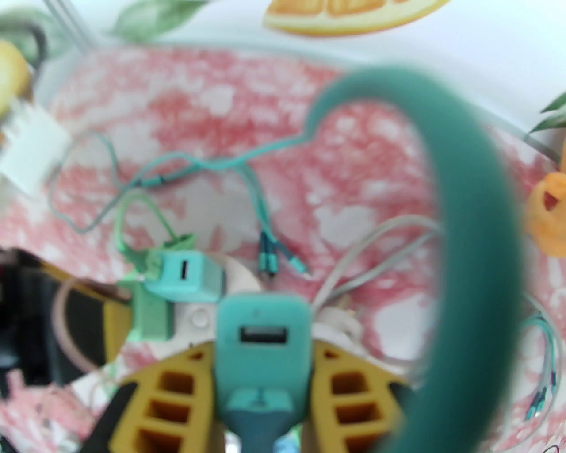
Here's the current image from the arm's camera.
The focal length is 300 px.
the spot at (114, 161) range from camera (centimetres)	30
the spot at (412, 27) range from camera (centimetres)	23
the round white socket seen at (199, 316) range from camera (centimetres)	20
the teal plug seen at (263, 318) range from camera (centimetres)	7
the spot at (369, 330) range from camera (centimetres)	21
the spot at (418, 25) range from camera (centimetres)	22
